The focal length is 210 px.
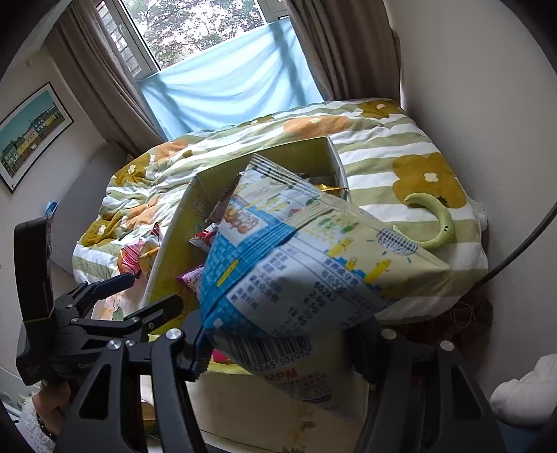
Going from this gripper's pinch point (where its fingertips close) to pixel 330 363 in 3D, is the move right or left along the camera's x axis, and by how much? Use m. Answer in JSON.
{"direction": "right", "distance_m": 0.021}

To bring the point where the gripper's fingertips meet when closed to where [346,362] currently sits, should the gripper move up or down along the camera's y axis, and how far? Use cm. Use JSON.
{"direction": "down", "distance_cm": 2.0}

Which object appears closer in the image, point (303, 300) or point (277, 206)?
point (303, 300)

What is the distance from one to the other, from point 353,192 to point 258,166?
1.710ft

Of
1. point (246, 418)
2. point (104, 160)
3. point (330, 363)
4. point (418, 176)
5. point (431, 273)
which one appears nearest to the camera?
point (431, 273)

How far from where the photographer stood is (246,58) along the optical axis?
0.96m

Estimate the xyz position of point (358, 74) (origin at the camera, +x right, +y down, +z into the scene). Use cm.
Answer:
(46.4, -94.8, 90.8)

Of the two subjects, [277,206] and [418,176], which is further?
[418,176]

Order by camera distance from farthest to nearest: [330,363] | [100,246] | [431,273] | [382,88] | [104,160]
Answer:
[104,160], [382,88], [100,246], [330,363], [431,273]

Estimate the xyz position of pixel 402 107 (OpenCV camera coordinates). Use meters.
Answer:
(0.751, -0.788, 0.950)

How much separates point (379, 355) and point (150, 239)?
42.1 cm

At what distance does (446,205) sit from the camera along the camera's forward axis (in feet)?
1.45

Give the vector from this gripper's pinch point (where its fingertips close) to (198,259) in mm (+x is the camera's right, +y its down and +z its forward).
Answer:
(-126, -3, 190)

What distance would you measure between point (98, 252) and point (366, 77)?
1772 millimetres

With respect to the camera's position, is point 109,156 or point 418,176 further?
point 109,156

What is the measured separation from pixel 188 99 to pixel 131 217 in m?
0.91

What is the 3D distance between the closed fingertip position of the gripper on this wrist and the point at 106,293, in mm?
232

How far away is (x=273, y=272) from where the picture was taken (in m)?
0.07

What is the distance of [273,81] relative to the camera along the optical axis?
43.10 inches

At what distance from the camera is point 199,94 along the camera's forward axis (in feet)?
3.75

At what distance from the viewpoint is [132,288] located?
40.3cm

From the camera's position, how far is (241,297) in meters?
0.07

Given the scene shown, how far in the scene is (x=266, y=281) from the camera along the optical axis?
0.07 m

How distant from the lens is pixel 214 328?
7.1cm

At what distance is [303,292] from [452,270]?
51.3 centimetres

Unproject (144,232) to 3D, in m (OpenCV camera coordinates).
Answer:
(-0.608, -0.025, 0.831)

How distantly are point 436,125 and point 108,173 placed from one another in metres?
1.97
